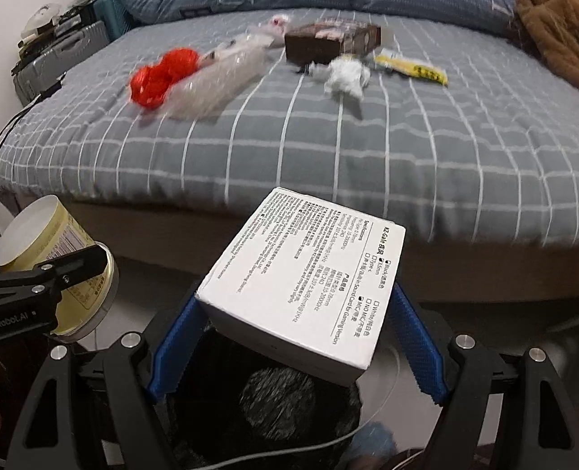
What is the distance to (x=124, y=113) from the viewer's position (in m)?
0.294

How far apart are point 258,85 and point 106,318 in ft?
2.548

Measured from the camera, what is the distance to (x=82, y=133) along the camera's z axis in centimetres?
30.1

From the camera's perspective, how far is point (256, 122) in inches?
9.61

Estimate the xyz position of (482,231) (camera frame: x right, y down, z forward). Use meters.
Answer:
(0.180, 0.000, 0.215)

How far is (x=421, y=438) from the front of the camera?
449 mm

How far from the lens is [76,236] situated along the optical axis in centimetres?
13.7

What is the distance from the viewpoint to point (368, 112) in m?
0.244

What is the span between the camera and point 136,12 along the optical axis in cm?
79.1

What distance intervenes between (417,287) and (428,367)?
0.328 metres

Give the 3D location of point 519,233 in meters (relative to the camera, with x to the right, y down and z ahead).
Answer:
(0.224, 0.003, 0.203)

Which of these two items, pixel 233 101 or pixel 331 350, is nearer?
pixel 331 350

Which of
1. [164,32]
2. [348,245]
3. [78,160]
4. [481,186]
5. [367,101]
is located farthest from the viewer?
[164,32]

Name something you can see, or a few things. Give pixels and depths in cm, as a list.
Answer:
- bed (384, 172): 22.1 cm
- black-lined bin (267, 420): 50.2 cm
- white box (303, 275): 10.4 cm

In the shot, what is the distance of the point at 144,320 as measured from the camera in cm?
67.1

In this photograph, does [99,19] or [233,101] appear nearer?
[233,101]

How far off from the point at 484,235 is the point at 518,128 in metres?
0.159

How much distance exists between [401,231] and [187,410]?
43.5 centimetres
